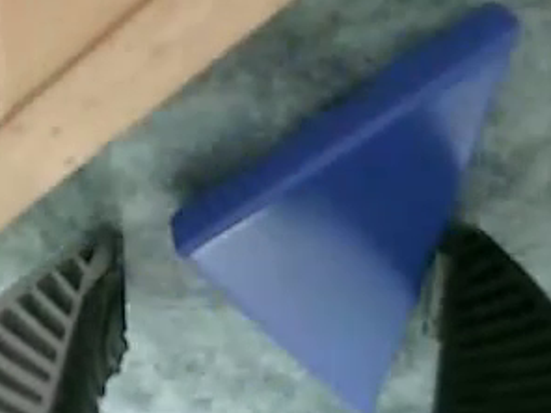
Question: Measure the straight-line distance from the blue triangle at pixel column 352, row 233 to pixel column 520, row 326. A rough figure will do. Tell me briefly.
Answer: approx 2 cm

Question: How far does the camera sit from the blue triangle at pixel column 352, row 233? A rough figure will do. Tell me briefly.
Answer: The camera is 11 cm from the blue triangle at pixel column 352, row 233.

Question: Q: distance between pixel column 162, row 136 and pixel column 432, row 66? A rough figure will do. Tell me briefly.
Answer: 3 cm or so.

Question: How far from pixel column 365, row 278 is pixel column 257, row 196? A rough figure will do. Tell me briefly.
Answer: They're about 2 cm apart.

